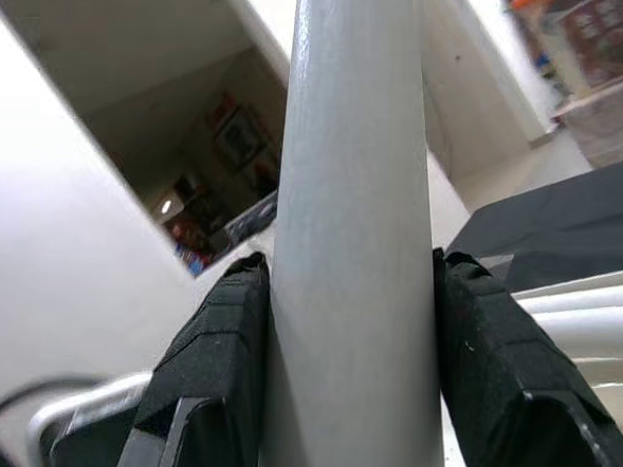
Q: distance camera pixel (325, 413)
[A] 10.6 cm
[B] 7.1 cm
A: B
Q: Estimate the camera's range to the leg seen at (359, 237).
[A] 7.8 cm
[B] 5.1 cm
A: A
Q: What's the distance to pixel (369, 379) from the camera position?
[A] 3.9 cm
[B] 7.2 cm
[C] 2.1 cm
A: B
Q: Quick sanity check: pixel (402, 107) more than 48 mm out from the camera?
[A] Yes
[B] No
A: A
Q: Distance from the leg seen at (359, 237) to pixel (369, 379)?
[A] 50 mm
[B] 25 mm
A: B
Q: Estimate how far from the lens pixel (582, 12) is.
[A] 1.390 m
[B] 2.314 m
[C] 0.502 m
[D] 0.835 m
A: D
